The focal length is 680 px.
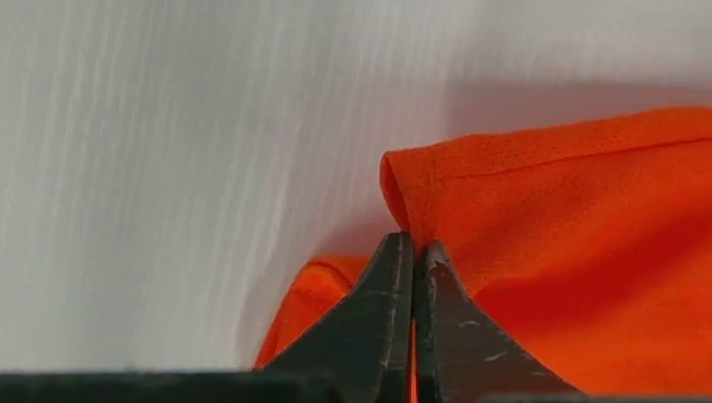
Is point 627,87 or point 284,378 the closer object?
point 284,378

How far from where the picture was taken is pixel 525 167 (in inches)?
6.80

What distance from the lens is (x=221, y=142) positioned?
186mm

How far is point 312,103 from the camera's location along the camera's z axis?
0.603 ft

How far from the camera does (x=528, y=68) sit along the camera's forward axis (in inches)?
7.24

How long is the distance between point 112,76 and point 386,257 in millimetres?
93

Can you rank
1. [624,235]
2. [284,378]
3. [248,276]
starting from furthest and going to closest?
[248,276] > [624,235] > [284,378]

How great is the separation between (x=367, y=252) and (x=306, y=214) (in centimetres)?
2.1

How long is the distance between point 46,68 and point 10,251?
51 mm

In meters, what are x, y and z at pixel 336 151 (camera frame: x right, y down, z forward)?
(-0.005, -0.014, 0.188)

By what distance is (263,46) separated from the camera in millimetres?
178

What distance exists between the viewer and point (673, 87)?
0.616 feet

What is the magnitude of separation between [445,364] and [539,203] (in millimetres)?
100

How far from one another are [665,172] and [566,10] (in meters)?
0.05

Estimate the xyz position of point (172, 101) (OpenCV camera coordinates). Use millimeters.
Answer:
(-48, -26, 182)

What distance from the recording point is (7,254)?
0.19 metres

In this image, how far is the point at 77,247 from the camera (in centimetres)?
19.3

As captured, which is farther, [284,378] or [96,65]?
[96,65]

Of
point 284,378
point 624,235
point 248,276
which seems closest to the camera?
point 284,378

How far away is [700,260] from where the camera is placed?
0.18m

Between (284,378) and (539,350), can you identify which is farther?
(539,350)

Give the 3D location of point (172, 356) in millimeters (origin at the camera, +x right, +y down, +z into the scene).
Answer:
(-53, 45, 204)

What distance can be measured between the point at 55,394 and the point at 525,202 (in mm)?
150
